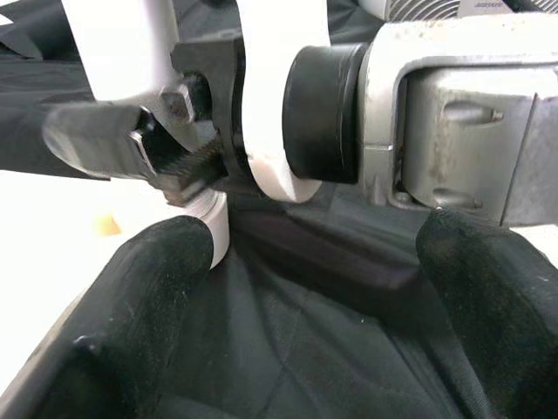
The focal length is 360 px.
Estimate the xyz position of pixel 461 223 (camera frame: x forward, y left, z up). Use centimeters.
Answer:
(7.8, -4.0, -0.3)

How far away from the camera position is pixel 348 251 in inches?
7.96

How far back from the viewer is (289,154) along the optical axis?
0.314 ft

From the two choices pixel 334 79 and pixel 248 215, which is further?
pixel 248 215

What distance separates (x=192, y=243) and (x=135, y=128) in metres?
0.035

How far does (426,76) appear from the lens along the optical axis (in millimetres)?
79

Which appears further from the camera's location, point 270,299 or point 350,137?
point 270,299

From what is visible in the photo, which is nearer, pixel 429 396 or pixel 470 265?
pixel 470 265

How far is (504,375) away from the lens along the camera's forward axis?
63 mm

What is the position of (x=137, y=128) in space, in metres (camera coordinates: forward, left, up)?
(0.093, 0.038, 0.021)

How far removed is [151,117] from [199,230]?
0.035 m

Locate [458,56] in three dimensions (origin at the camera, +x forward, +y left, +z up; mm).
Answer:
(76, -38, 33)

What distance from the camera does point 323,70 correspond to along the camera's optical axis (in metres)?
0.089

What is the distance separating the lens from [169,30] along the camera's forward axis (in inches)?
4.70

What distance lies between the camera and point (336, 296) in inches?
7.16

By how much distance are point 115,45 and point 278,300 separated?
0.425 ft

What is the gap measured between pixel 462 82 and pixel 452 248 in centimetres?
3.6

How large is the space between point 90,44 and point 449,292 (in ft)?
0.431

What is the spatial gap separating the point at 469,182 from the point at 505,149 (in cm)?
1.1

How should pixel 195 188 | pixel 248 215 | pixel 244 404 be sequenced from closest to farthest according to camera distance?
pixel 195 188 → pixel 244 404 → pixel 248 215

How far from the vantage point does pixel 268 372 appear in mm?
152

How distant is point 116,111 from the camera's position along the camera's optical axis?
0.327 feet

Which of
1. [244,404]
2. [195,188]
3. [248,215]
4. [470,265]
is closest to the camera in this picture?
[470,265]
